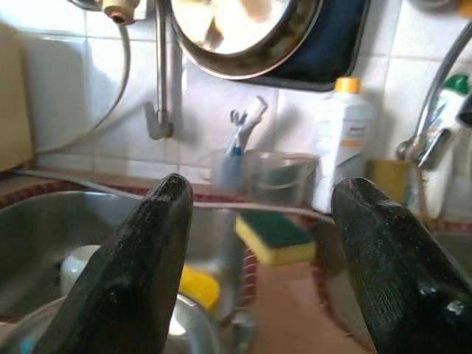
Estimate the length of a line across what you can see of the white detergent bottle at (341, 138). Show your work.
Actual size ~ 22.7 cm
Endpoints: (327, 212), (354, 78)
Apparent size = sqrt((354 - 327)**2 + (212 - 78)**2) = 137 px
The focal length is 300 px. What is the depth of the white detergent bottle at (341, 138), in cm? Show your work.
Distance = focal length * actual size / apparent size = 300 * 22.7 / 137 = 49.7 cm
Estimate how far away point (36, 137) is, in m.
0.64
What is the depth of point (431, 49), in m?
0.53
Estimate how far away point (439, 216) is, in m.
0.54
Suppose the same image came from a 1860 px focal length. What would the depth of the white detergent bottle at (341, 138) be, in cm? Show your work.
Distance = focal length * actual size / apparent size = 1860 * 22.7 / 137 = 308.2 cm
